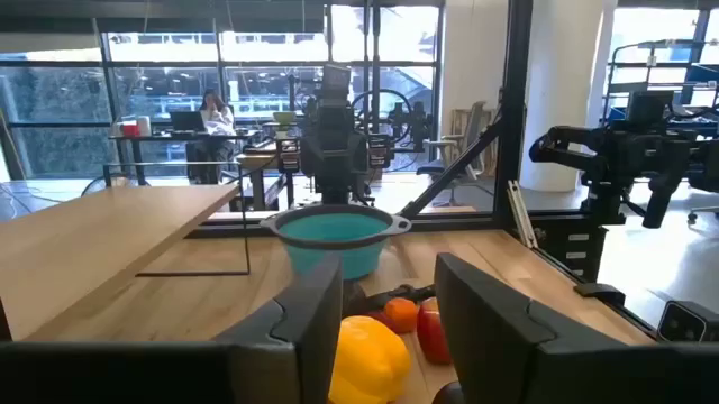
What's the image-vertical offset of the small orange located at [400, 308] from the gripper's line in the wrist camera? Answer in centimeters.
down by 19.8
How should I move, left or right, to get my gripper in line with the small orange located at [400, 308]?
right
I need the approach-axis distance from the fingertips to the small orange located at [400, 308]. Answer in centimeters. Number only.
25.8
